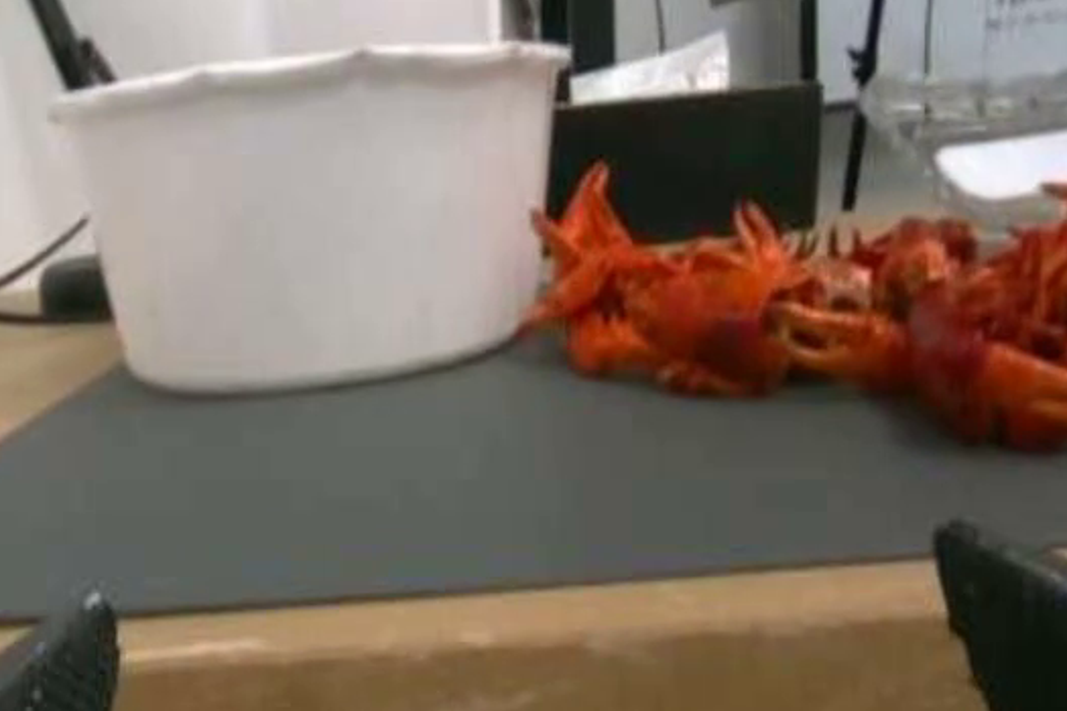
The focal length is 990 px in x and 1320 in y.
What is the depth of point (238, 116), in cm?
33.8
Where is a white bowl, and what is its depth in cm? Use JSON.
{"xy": [305, 218], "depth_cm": 35.0}
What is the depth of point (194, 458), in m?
0.322
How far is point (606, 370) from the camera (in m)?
0.358
